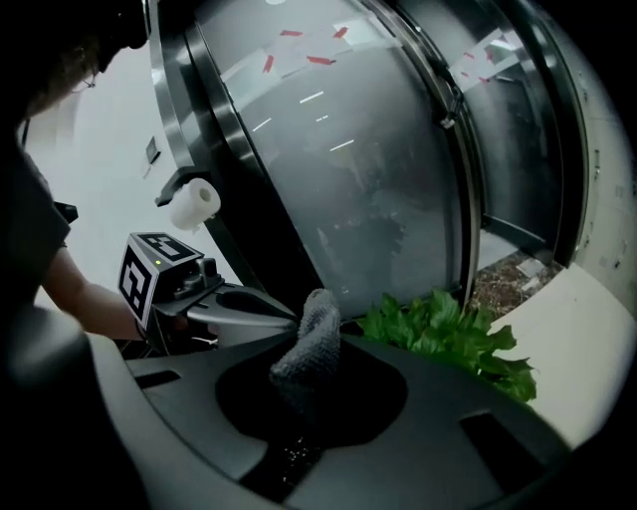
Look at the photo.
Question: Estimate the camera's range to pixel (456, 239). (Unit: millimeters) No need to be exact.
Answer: Roughly 503 millimetres

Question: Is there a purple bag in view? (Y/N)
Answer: N

